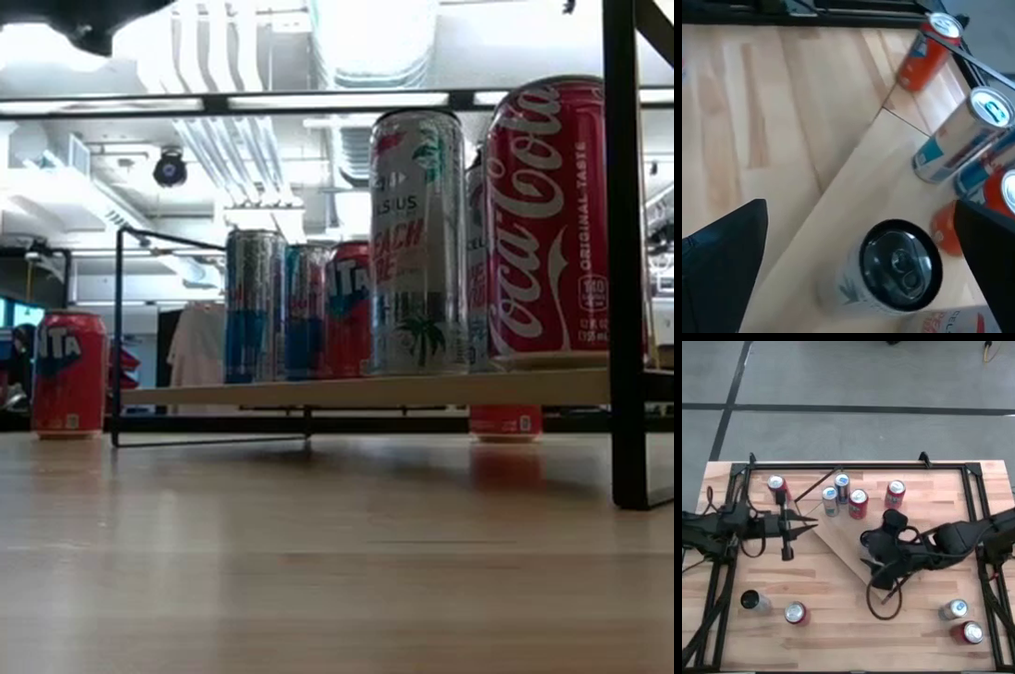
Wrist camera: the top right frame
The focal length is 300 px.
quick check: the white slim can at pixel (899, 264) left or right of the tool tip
right
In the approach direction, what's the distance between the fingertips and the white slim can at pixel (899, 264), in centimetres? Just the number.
5.3
